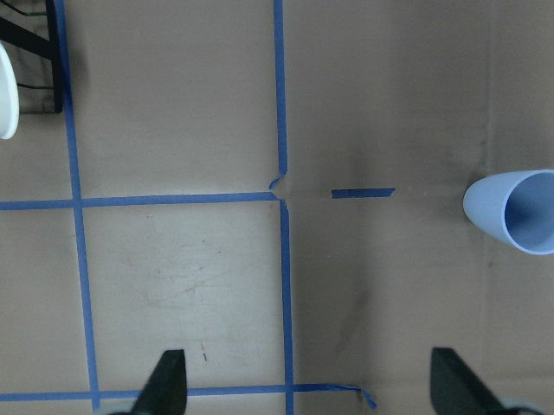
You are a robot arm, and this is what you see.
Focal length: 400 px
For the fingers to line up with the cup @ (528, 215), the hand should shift 26.1 centimetres right.
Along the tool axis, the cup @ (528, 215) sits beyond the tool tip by 28.0 centimetres.
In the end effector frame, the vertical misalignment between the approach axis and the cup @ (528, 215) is 2.1 centimetres up.
